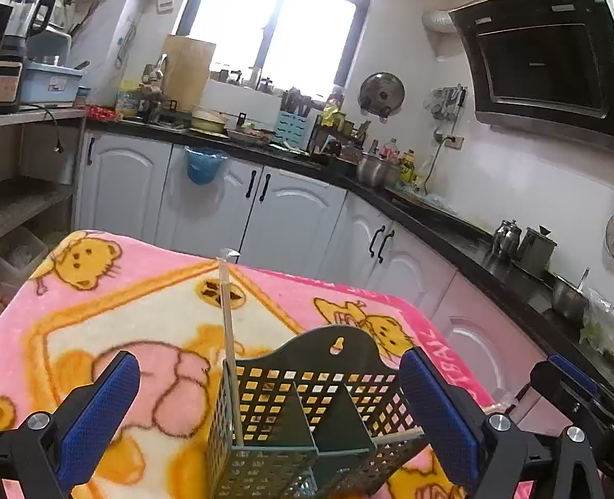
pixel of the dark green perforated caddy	(307,426)
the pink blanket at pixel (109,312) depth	37.2 centimeters
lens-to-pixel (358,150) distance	173.5 centimeters
